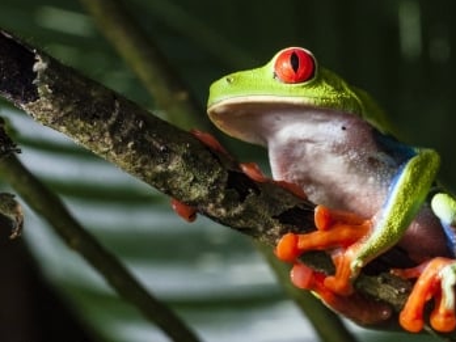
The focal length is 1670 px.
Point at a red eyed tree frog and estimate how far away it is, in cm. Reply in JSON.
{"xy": [355, 189], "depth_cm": 21.7}
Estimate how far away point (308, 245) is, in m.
0.188
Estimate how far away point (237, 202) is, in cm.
18.0
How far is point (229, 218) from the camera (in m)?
0.180
